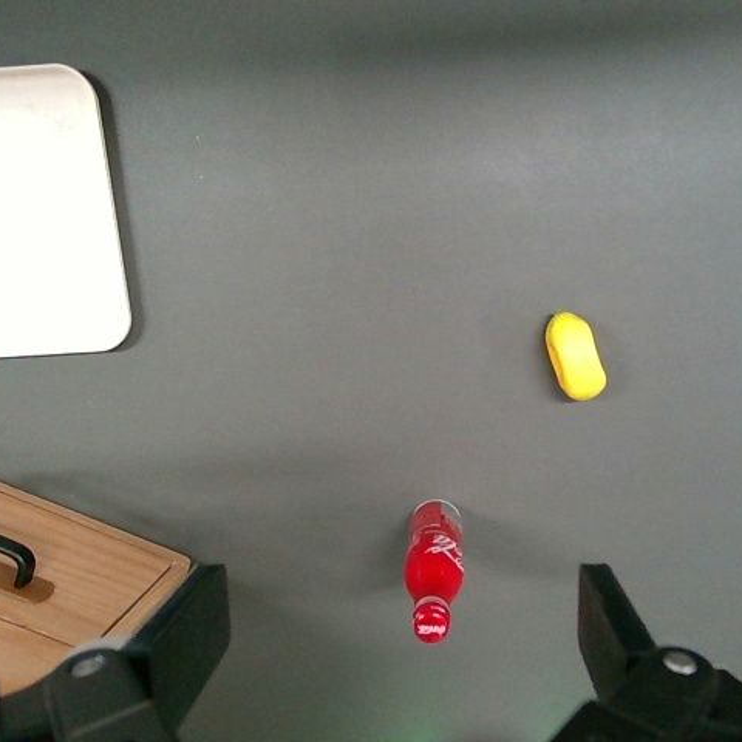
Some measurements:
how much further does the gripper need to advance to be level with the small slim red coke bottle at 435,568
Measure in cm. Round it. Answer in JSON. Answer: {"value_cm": 33}
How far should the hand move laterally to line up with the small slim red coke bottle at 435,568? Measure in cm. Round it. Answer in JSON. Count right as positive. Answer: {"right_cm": 1}
